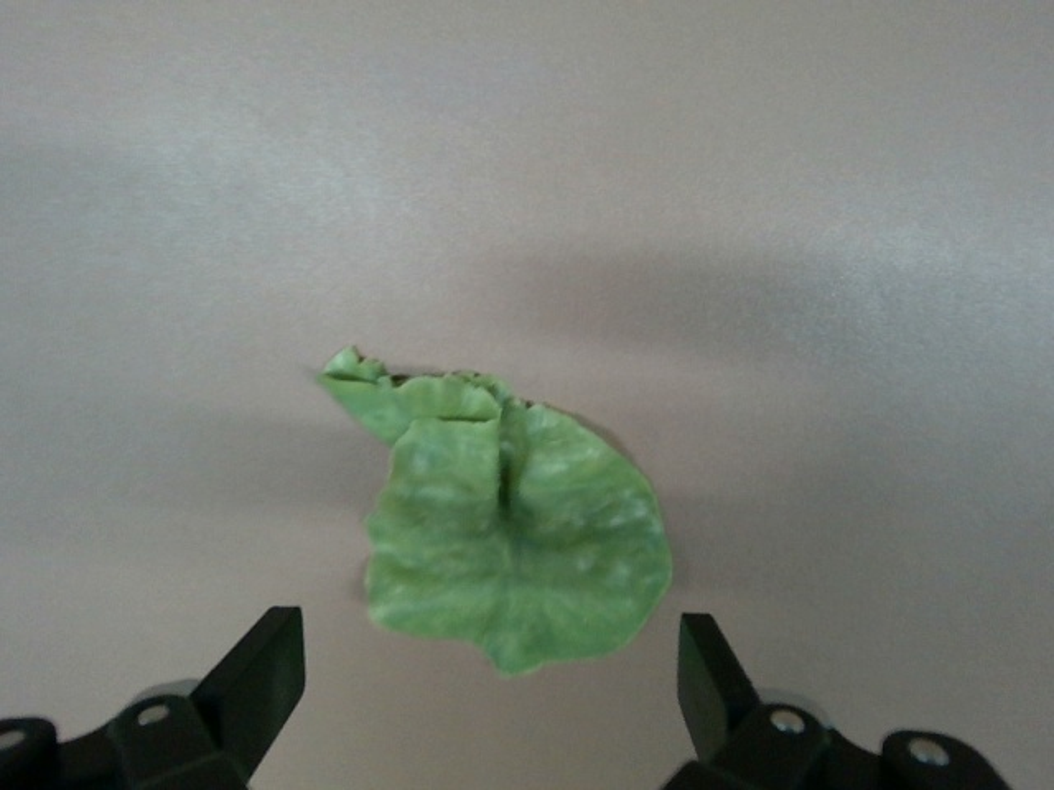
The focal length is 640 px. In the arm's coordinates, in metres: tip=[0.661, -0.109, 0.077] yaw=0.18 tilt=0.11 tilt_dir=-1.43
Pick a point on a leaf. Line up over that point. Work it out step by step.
Leaf: pixel (509, 527)
Where the gripper would land: (504, 537)
Offset right in the image ≈ 0.002 m
Offset up in the image ≈ 0.003 m
Image right, in the arm's axes = (cos(yaw), sin(yaw)) = (cos(0.18), sin(0.18)) = (0.984, 0.179)
Image up, in the arm's axes = (-sin(yaw), cos(yaw)) = (-0.179, 0.984)
Move = offset right * image right + offset up * image up = 0.002 * (0.984, 0.179) + 0.003 * (-0.179, 0.984) = (0.001, 0.003) m
Goal = tip + move = (0.661, -0.109) + (0.001, 0.003) = (0.662, -0.106) m
Distance to move = sqrt(0.001^2 + 0.003^2) = 0.003 m
Lined up already (within 0.02 m)? 0.003 < 0.02, so yes
